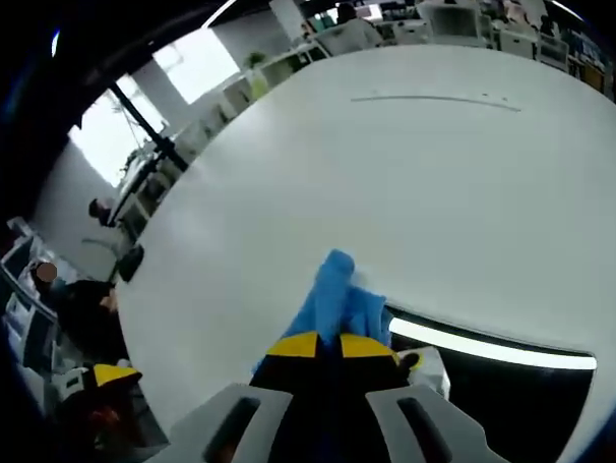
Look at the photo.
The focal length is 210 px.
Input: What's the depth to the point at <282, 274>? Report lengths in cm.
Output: about 18.4 centimetres
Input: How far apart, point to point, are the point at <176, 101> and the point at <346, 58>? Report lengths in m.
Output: about 4.285 metres
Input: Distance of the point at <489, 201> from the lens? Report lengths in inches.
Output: about 5.1 inches
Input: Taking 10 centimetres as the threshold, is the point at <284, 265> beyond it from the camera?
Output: yes
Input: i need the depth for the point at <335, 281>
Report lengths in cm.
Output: about 11.8 centimetres
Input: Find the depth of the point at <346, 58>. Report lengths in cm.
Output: about 62.9 centimetres
